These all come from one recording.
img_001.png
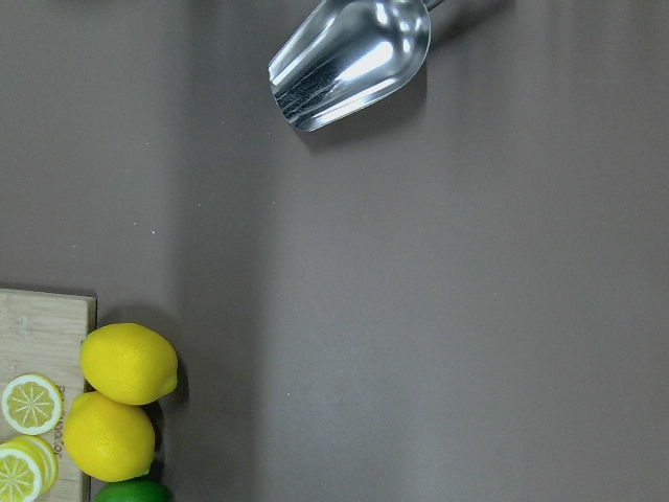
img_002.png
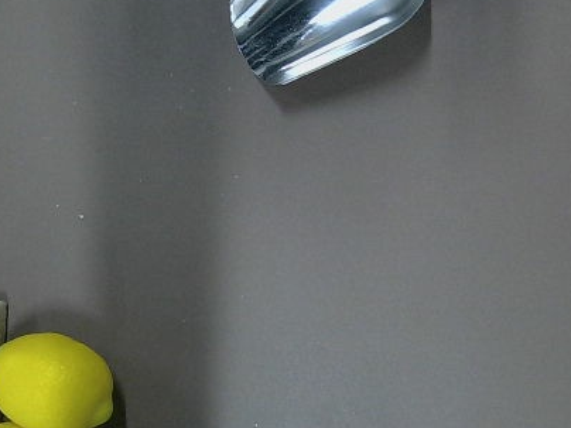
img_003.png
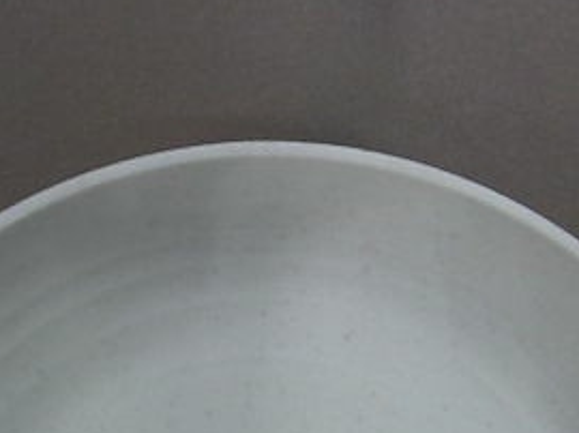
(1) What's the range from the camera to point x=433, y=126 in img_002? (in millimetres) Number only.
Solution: 463
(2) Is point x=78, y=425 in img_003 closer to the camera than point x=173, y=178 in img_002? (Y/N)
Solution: Y
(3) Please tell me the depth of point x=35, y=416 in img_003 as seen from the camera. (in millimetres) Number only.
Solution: 210
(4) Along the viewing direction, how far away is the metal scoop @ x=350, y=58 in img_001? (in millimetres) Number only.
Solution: 403
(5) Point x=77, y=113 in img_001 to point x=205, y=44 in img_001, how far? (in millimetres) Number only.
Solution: 140
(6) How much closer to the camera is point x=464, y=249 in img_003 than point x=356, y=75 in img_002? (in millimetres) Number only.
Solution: 260
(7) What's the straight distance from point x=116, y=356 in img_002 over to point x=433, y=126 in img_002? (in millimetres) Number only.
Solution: 285
